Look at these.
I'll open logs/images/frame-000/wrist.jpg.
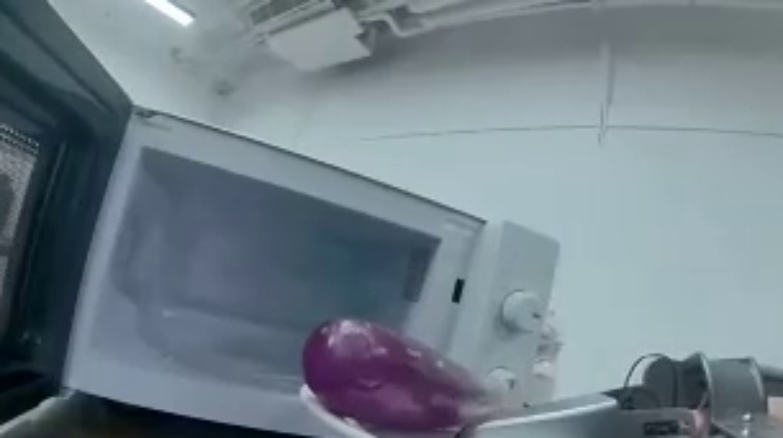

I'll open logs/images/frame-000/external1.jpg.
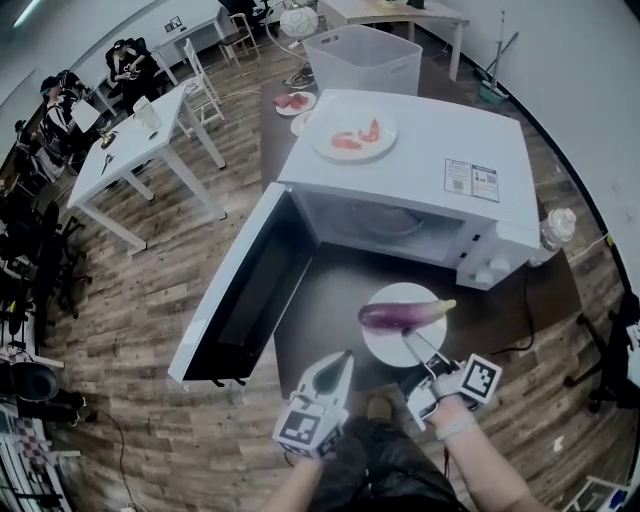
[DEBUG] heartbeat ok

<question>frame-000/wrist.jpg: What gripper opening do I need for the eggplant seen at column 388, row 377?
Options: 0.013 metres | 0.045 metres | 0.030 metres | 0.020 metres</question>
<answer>0.045 metres</answer>
